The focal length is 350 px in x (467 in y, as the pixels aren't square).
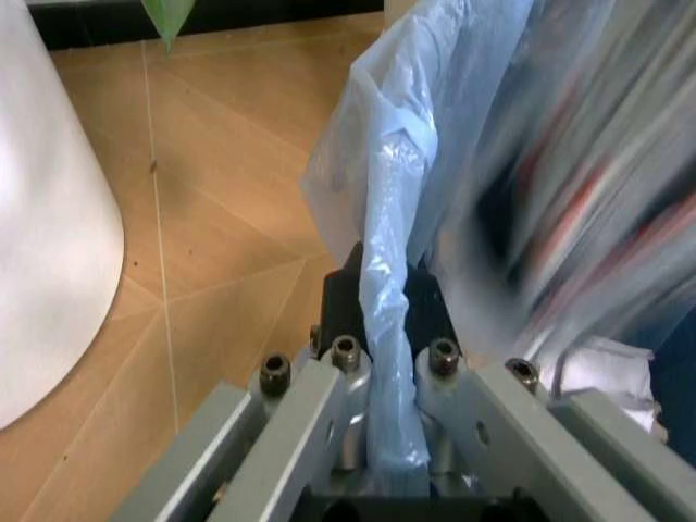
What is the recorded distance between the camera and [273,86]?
2.194 feet

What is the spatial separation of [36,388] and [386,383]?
1.517 ft

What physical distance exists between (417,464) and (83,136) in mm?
483

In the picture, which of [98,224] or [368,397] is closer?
[368,397]

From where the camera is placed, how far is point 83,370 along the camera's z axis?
42.3 cm

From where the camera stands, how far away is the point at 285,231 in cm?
54.2

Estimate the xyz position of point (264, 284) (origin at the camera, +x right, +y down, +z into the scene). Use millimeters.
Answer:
(-113, 24, 500)

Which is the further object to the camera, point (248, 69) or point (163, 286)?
point (248, 69)

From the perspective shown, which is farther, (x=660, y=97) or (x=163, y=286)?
(x=163, y=286)

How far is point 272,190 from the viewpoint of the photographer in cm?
56.9

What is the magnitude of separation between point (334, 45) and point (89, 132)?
0.466 meters

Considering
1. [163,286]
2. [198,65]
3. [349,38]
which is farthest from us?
[349,38]

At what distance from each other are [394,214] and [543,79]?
0.113 meters

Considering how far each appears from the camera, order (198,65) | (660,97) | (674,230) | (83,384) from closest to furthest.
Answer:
(660,97) < (674,230) < (83,384) < (198,65)

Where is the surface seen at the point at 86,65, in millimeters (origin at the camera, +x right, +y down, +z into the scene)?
(-471, -267, 638)

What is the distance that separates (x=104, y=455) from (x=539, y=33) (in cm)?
48.6

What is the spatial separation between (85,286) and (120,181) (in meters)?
0.187

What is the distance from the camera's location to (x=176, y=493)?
62 millimetres

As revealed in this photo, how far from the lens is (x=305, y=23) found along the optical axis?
75.7 centimetres

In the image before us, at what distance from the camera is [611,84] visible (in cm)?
15.9

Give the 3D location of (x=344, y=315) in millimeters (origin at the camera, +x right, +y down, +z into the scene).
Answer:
(0, 13, 112)

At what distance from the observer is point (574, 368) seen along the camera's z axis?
192 mm

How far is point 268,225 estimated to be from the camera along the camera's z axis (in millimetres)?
541
